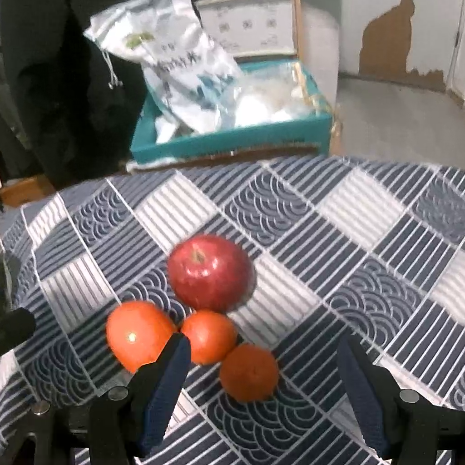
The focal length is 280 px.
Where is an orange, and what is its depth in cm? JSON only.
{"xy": [250, 372], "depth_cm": 19.0}
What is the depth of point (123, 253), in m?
0.29
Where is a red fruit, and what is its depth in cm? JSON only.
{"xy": [139, 331], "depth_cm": 18.8}
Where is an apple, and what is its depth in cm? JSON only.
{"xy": [210, 271], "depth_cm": 21.3}
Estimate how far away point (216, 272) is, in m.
0.21
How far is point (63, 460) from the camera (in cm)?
4.7
